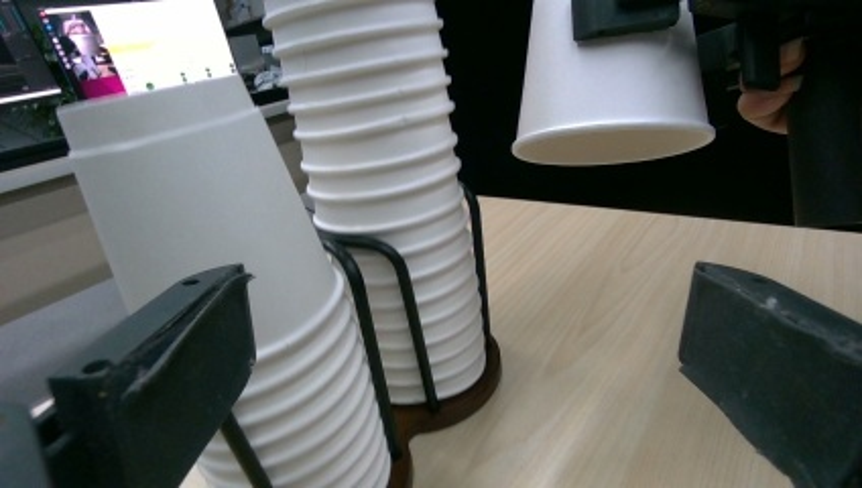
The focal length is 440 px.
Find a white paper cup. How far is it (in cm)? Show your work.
Position in the image: (612, 100)
Edges: (525, 82), (698, 82)
Span in the image = 698 - 525 = 173 px
True span: about 7.0 cm
Depth = focal length * true span / span in the image = 440 * 7.0 / 173 = 17.8 cm
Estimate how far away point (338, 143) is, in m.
0.207
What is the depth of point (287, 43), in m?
0.195
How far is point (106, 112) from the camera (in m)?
0.132
